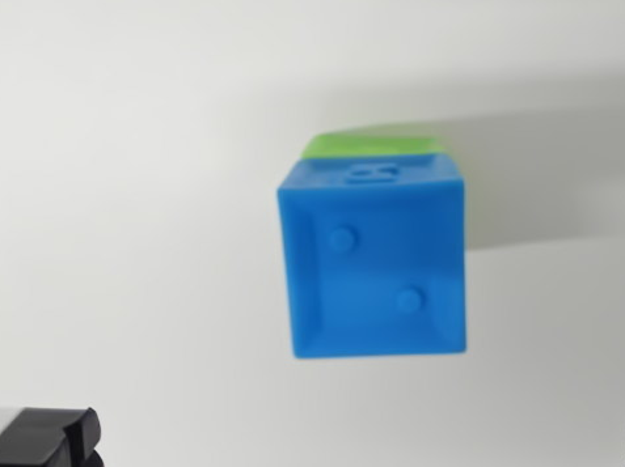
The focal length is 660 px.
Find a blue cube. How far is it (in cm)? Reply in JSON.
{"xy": [372, 224], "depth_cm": 19.2}
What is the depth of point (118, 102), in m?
0.281
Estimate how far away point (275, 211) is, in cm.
29.4
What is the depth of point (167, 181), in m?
0.291
